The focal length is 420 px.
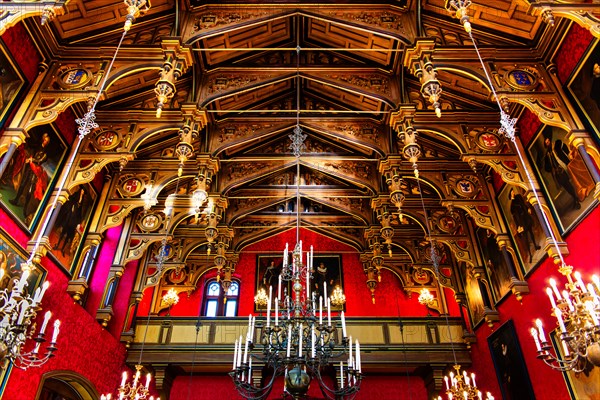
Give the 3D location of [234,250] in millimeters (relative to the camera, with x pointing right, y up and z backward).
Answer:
(-2576, -1986, -16500)

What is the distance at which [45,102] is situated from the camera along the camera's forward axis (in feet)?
26.3

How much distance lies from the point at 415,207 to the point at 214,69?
748 cm

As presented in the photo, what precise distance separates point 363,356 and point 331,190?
224 inches

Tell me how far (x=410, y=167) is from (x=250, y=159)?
4892 mm

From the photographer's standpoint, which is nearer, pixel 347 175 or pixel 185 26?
pixel 185 26

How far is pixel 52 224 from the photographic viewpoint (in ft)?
28.1

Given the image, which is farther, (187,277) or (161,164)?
(187,277)

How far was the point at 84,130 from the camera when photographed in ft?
20.6

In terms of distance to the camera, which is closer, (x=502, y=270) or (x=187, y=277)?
(x=502, y=270)

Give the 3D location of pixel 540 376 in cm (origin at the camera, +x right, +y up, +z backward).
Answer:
(523, -384, -912)

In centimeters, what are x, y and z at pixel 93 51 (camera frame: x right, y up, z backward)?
(-425, 306, -863)

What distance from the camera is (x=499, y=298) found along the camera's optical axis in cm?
1114

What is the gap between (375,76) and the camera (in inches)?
429

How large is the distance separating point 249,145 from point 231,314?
6484 mm

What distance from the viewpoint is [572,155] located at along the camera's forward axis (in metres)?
7.91

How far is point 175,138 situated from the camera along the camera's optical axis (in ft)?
40.6

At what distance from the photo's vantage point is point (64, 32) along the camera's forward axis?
8680 millimetres

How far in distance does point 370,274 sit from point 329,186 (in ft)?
12.0

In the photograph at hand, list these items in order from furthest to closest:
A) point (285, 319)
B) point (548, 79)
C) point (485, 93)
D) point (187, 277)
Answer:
point (187, 277), point (485, 93), point (548, 79), point (285, 319)

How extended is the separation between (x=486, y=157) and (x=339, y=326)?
7.35 metres

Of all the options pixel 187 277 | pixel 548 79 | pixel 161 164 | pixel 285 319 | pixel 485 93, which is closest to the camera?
pixel 285 319

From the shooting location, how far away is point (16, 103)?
775 centimetres
